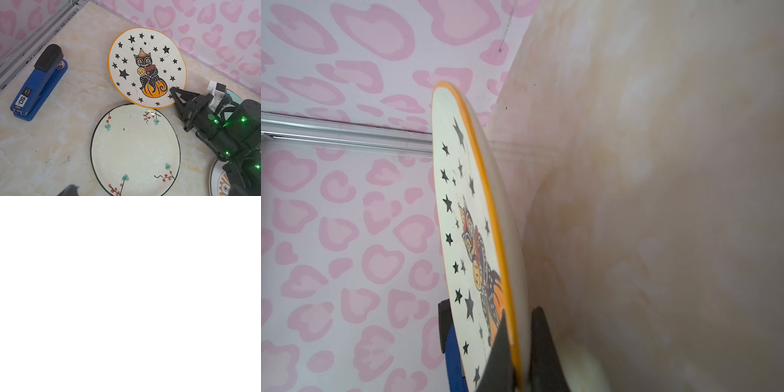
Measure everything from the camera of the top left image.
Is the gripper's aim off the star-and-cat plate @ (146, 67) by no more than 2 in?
Yes

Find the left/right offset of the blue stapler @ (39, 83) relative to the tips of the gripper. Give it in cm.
21.0 cm left

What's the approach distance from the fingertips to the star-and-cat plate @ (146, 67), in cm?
36.8 cm

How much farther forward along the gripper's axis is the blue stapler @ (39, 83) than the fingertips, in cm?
22.8 cm

